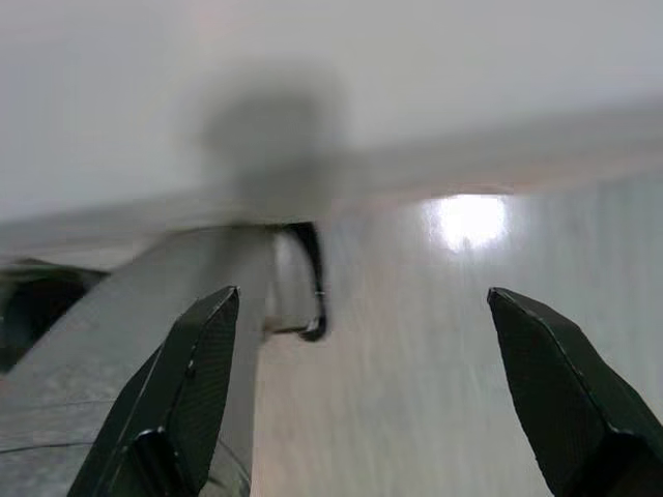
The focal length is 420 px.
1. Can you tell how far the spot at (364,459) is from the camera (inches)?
25.2
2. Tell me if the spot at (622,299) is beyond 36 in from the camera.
no
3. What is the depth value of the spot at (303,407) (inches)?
25.2
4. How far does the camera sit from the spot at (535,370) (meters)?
0.087
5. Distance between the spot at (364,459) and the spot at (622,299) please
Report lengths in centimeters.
43.4
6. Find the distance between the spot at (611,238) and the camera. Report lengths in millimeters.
567
